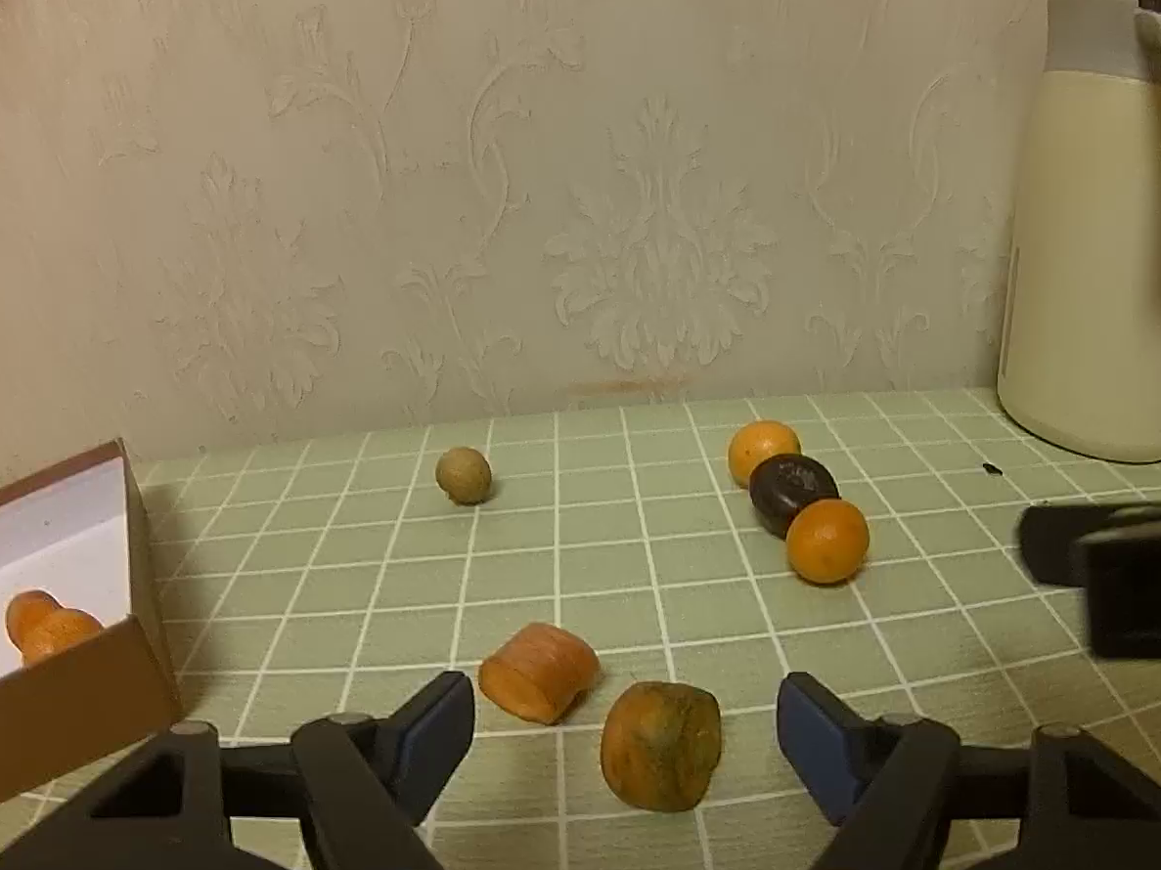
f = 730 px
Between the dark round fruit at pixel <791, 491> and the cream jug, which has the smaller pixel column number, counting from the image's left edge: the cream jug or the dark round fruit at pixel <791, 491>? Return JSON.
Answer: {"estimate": "the dark round fruit"}
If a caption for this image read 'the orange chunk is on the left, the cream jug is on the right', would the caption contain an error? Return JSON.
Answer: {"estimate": "no"}
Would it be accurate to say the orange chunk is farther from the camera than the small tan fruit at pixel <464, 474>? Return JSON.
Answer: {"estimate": "no"}
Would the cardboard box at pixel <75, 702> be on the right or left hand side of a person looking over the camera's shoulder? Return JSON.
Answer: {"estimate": "left"}
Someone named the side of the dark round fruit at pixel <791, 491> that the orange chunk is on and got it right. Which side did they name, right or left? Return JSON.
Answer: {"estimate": "left"}
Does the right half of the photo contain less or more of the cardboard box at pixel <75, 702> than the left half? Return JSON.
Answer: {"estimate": "less"}
